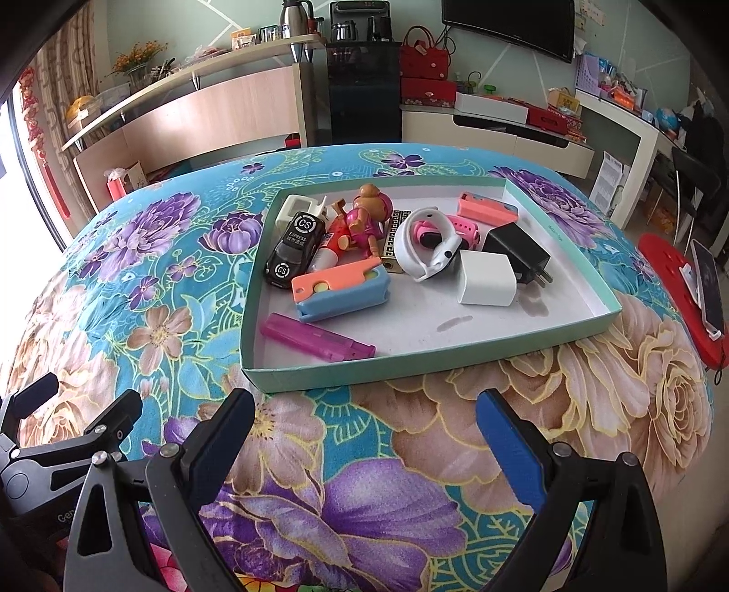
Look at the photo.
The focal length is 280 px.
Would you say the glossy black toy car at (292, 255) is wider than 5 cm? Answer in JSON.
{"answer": false}
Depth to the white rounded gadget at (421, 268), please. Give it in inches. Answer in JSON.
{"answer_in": 8.1}
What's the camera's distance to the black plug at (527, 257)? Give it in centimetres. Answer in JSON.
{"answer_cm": 20.2}
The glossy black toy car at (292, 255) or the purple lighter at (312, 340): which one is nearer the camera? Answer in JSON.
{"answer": "purple lighter"}
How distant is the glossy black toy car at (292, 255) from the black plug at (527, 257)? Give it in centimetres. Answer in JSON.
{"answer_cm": 19.4}
